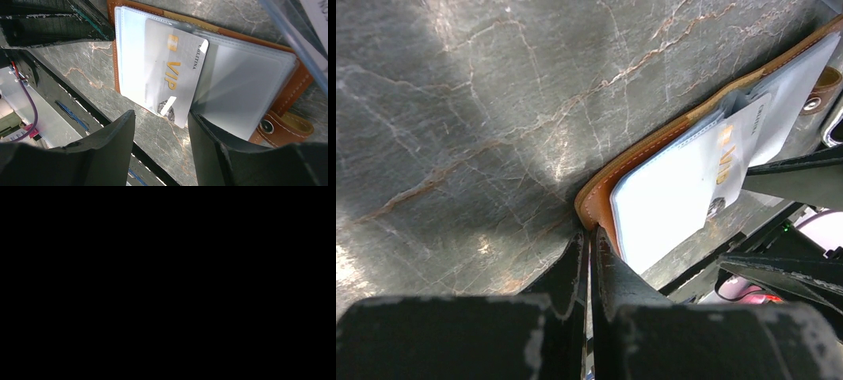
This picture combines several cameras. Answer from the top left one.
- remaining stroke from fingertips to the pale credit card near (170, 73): 2 cm
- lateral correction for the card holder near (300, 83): Right
